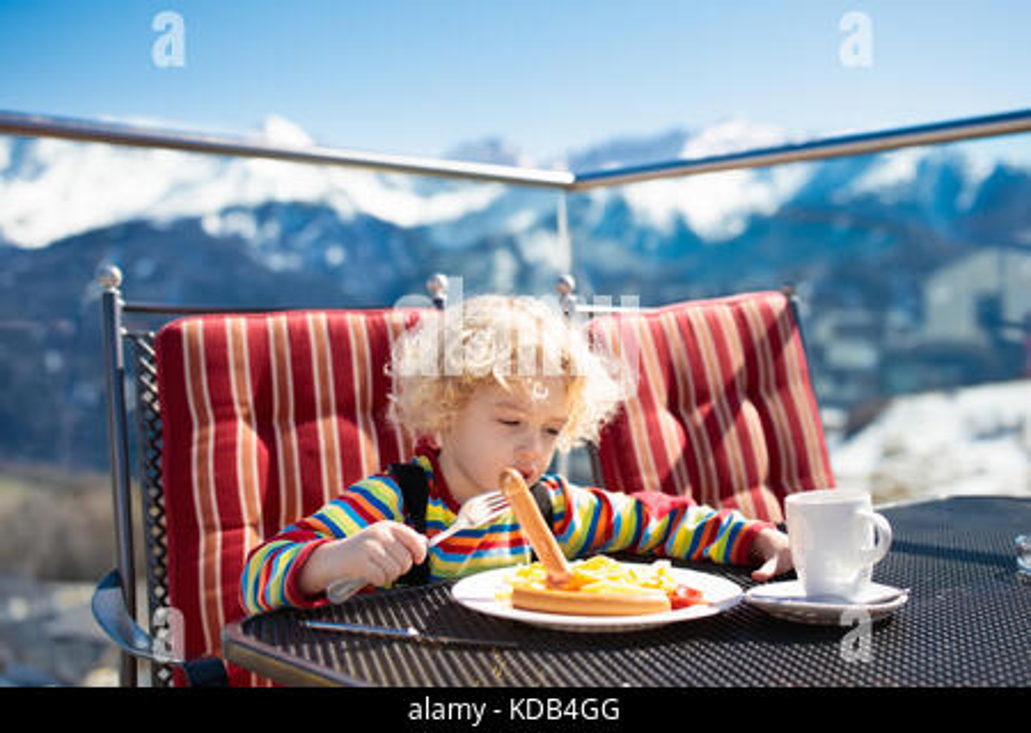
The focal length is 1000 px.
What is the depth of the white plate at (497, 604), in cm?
100.4
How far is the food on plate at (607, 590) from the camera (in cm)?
98.4
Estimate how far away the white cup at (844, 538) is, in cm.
100.3
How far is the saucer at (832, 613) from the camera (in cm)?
96.3
